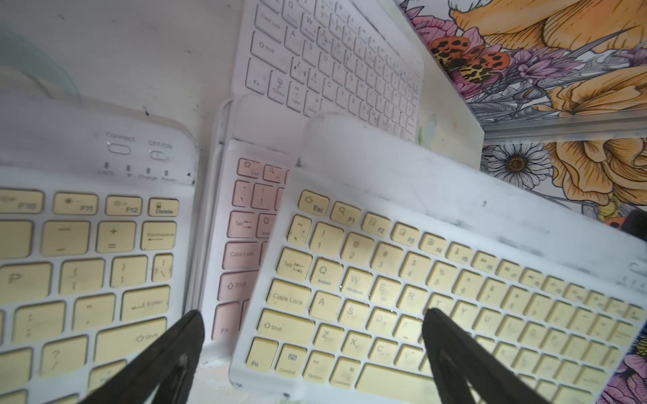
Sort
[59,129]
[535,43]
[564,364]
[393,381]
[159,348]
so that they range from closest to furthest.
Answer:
[159,348], [59,129], [393,381], [564,364], [535,43]

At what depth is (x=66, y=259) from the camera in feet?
0.334

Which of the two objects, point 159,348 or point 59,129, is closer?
point 159,348

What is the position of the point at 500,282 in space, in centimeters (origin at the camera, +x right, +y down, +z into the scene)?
(10.9, 4.8, 13.5)

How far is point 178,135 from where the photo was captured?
125 mm

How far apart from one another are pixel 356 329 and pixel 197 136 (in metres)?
0.138

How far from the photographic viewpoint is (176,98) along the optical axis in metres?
0.127

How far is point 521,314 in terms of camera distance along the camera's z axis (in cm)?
14.1

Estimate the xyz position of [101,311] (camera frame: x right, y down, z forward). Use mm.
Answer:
(-105, 53, 111)

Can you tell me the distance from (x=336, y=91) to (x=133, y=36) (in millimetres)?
142

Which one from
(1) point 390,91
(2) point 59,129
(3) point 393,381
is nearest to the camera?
(2) point 59,129

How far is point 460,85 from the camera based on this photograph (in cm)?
44.9

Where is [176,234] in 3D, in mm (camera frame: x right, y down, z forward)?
(-80, 21, 130)

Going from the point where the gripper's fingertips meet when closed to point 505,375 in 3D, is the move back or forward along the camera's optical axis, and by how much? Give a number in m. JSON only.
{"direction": "back", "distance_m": 0.034}

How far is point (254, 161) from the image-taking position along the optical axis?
136mm

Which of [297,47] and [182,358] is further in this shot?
[297,47]

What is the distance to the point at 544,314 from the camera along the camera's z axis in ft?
0.470

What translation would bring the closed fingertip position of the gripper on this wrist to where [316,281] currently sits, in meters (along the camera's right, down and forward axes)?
(0.000, -0.011, 0.016)

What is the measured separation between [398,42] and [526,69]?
279 millimetres

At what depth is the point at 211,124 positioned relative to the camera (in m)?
0.141

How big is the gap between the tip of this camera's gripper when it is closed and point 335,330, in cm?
3.0

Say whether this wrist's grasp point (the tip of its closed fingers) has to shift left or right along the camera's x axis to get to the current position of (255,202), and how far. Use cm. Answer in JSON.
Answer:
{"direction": "left", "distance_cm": 3.7}

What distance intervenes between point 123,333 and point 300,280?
96 millimetres

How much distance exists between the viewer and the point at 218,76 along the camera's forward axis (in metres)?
0.140

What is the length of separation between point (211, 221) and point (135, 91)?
0.072 meters

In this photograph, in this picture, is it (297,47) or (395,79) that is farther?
(395,79)

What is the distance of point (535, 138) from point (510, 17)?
386 mm
